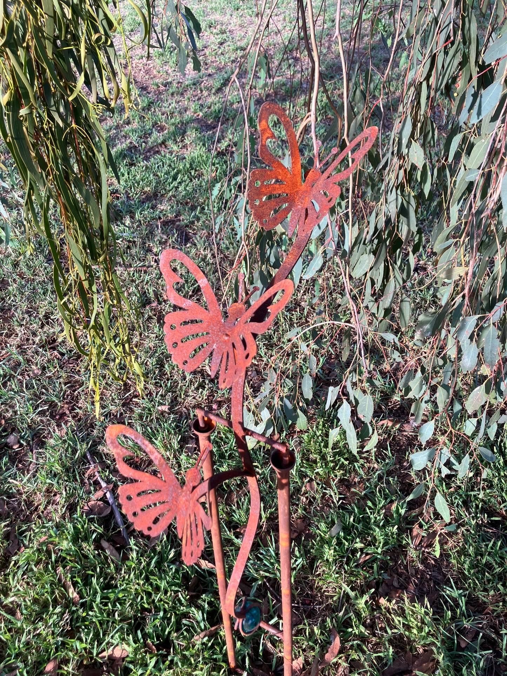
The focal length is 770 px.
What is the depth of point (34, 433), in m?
1.906
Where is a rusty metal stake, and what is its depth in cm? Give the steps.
Pixel: (216, 535)
Opposite edges: (200, 409), (232, 668)
Apparent span = sqrt((232 - 200)^2 + (668 - 409)^2) = 261 px
True span: about 40.4 cm
Depth = focal length * true span / apparent span = 770 * 40.4 / 261 = 119.2 cm
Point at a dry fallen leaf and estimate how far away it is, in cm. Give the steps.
Pixel: (331, 649)
Opposite edges: (322, 668), (337, 632)
Apparent span = sqrt((337 - 322)^2 + (668 - 632)^2) = 39 px
True span: about 7.3 cm
Depth = focal length * true span / apparent span = 770 * 7.3 / 39 = 144.1 cm
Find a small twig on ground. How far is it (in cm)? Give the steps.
Pixel: (109, 497)
Opposite edges: (87, 451), (128, 543)
Apparent span = sqrt((128 - 87)^2 + (543 - 451)^2) = 101 px
True span: about 22.5 cm
Depth = focal length * true span / apparent span = 770 * 22.5 / 101 = 171.5 cm
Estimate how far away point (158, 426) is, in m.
1.898
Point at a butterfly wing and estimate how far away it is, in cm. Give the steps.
Pixel: (276, 177)
Opposite edges: (274, 227), (275, 104)
Apparent span = sqrt((275 - 274)^2 + (227 - 104)^2) = 123 px
True span: about 17.4 cm
Depth = focal length * true span / apparent span = 770 * 17.4 / 123 = 108.9 cm
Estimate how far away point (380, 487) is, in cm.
173.4
